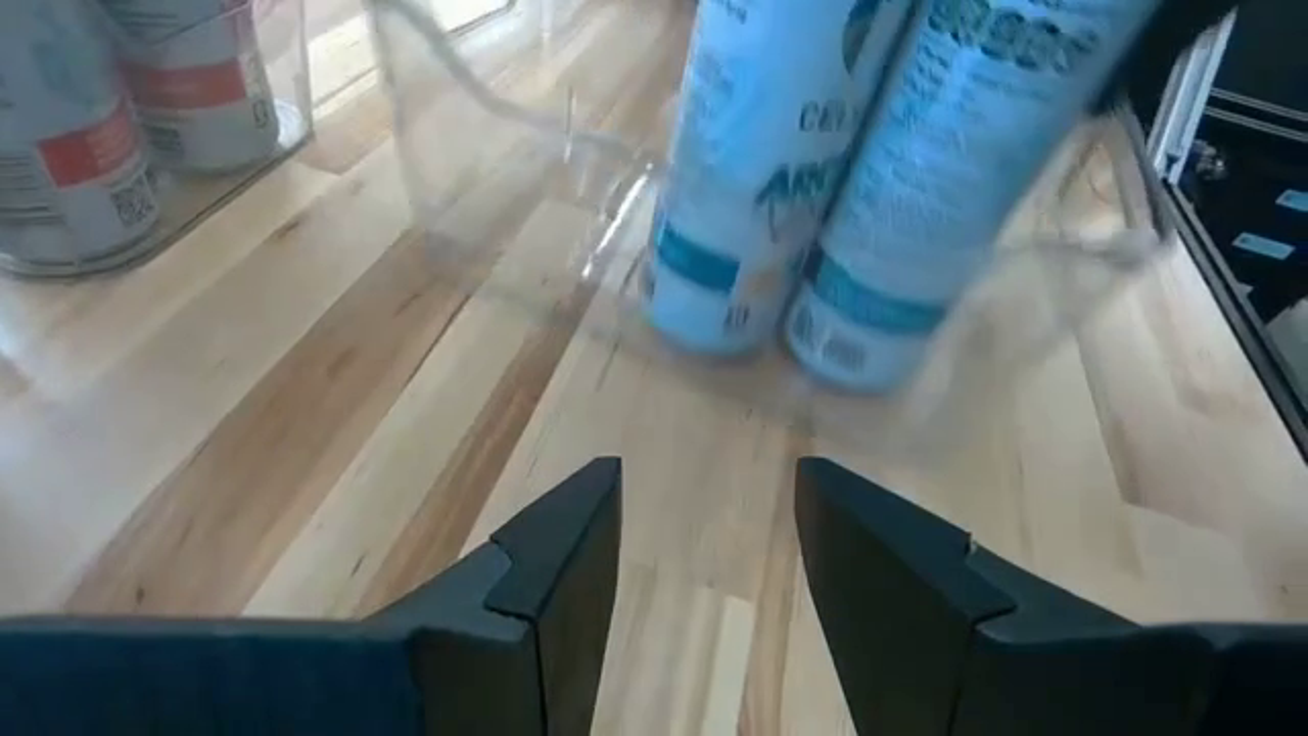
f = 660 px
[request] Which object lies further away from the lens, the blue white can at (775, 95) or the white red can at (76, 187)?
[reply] The white red can
